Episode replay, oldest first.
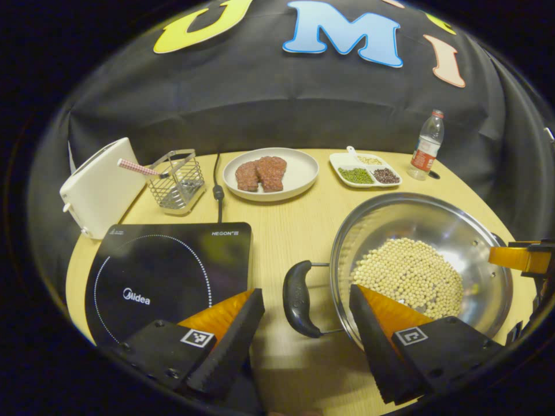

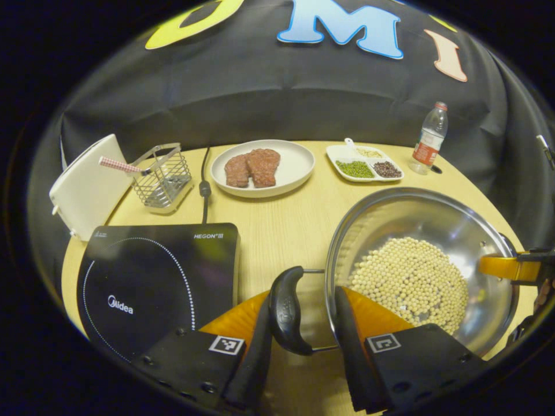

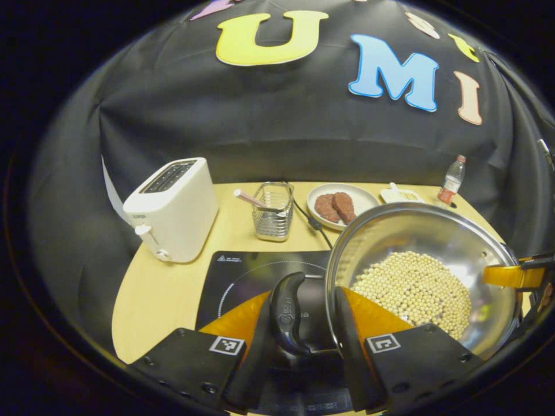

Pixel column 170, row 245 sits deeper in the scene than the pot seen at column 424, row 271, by 15 centimetres.
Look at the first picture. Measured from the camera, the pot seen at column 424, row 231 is 24 centimetres away.
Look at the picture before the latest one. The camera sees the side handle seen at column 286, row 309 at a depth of 10 centimetres.
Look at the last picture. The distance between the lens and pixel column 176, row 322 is 26 centimetres.
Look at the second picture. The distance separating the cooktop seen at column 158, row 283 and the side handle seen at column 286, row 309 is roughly 15 centimetres.
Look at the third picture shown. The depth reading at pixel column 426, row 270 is 19 centimetres.
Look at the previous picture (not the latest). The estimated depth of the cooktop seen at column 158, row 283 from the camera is 15 centimetres.
